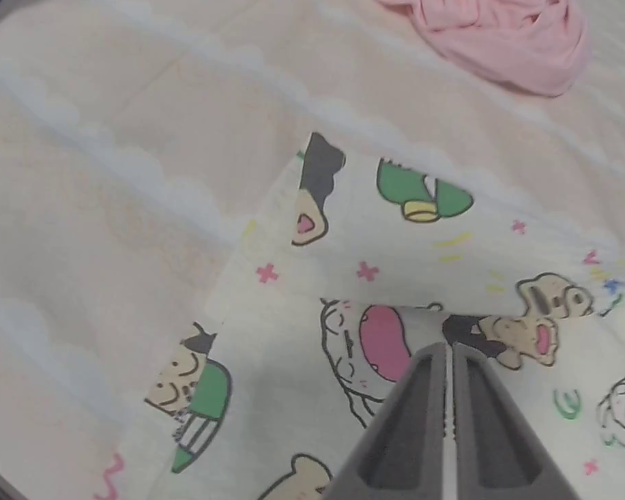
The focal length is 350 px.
I'd like the distance from the camera to the spot at (x=542, y=310). Reply in plain English. -> I'd estimate 5.0 inches.
I'd like the distance from the camera to the spot at (x=574, y=175). Reply in plain English. -> I'd estimate 6.9 inches.
I'd like the distance from the camera to the spot at (x=598, y=358). Reply in plain English. -> I'd estimate 5.1 inches.
I'd like the distance from the camera to the spot at (x=160, y=226). Reply in plain English. -> I'd estimate 5.8 inches.
I'd like the distance from the camera to the spot at (x=490, y=203). Reply in plain English. -> I'd estimate 6.1 inches.
